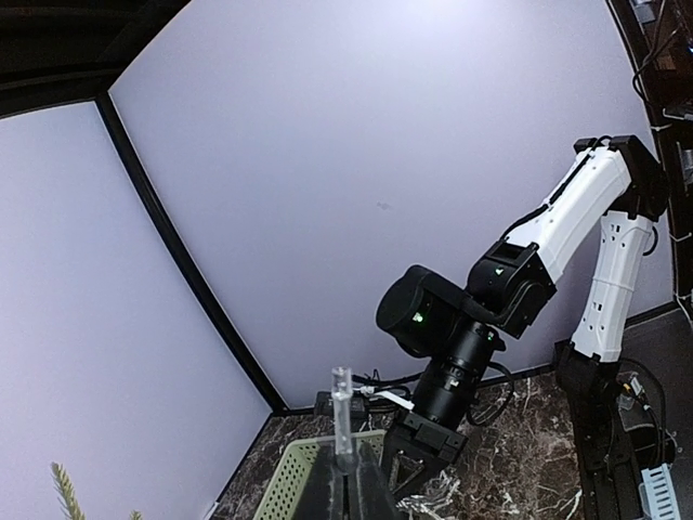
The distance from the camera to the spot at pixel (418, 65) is 530 mm.
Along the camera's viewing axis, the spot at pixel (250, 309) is 880 mm out.
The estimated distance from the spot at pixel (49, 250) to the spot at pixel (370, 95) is 664 mm.
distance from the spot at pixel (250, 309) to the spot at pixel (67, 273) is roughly 436 mm
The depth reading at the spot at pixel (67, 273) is 596 mm.
